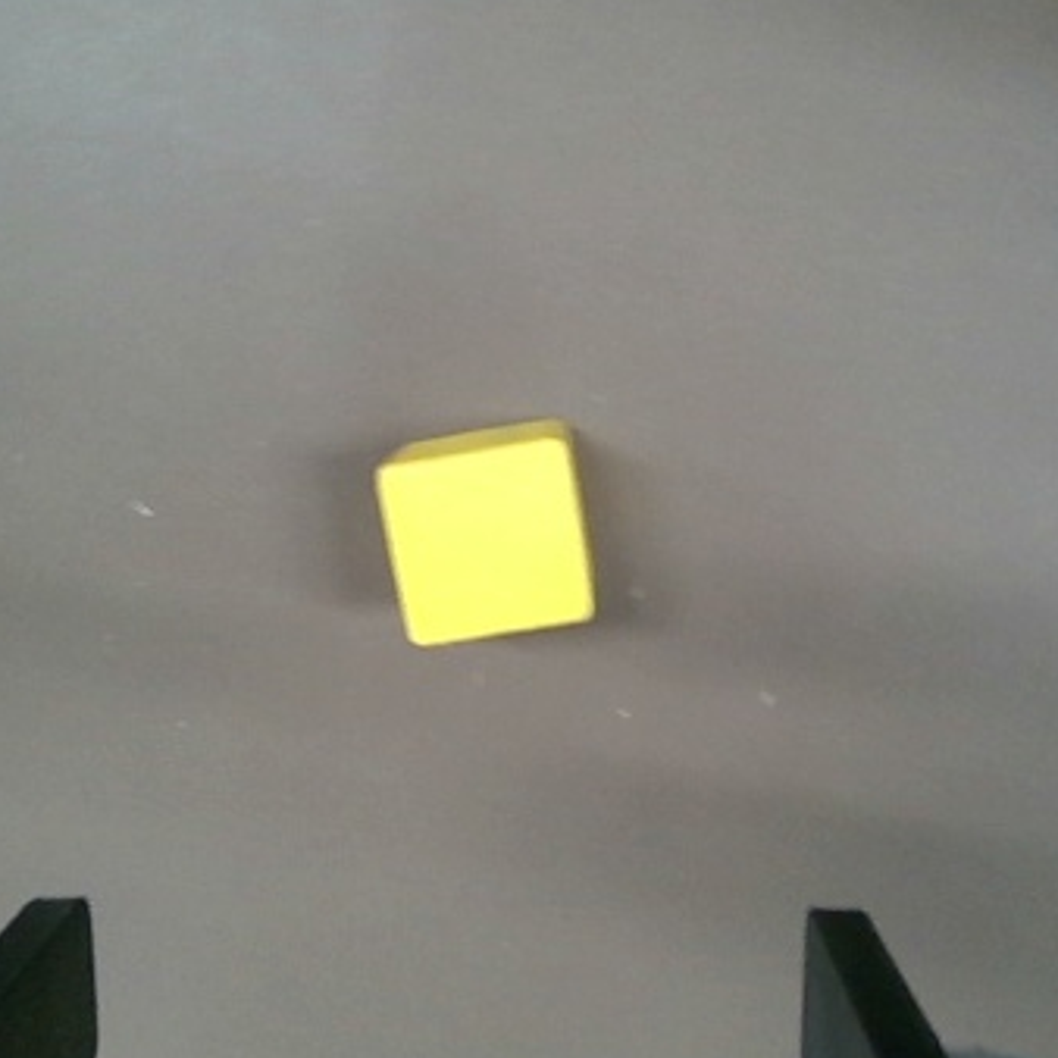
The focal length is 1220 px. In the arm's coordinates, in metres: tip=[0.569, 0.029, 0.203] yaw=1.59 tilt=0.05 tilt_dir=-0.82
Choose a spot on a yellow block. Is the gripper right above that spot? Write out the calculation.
Yellow block: at (480, 508)
Spot straight below the gripper: (513, 638)
Offset right in the image ≈ -0.007 m
Offset up in the image ≈ 0.035 m
Image right, in the arm's axes = (cos(yaw), sin(yaw)) = (cos(1.59), sin(1.59)) = (-0.019, 1.000)
Image up, in the arm's axes = (-sin(yaw), cos(yaw)) = (-1.000, -0.019)
Move = offset right × image right + offset up × image up = -0.007 × (-0.019, 1.000) + 0.035 × (-1.000, -0.019) = (-0.035, -0.008) m
Target = tip + move = (0.569, 0.029) + (-0.035, -0.008) = (0.534, 0.021) m
Distance to move = √((-0.035)² + (-0.008)²) = 0.036 m
Lined up (within 0.02 m)? 0.036 ≥ 0.02, so no
